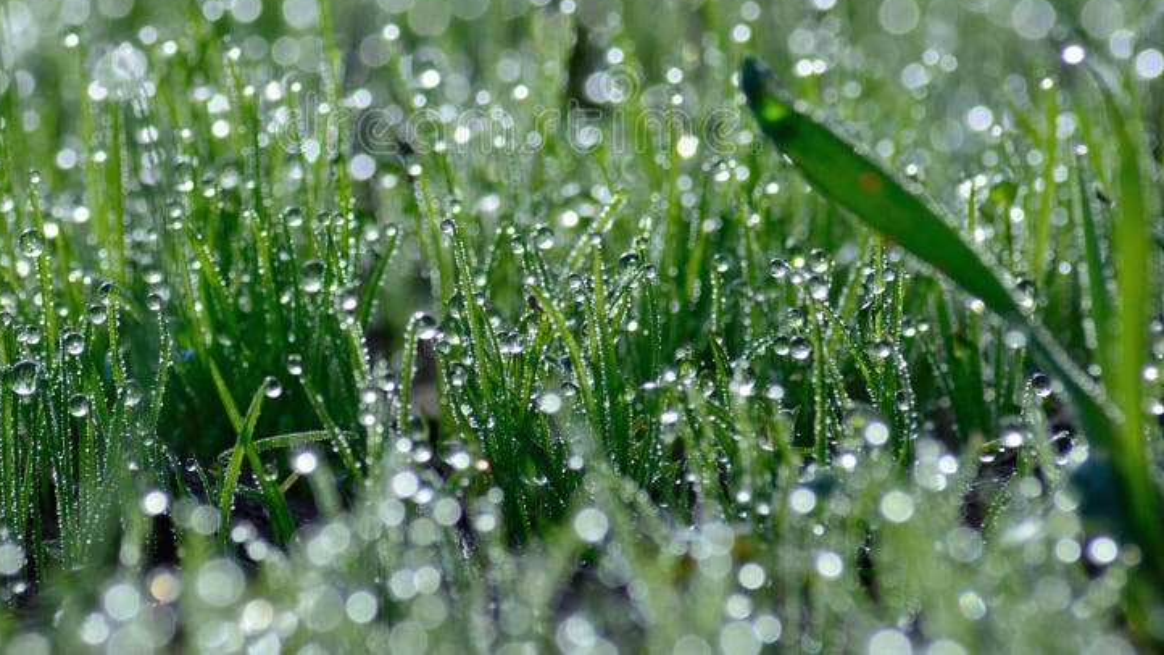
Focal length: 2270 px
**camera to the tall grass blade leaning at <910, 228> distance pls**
170 mm

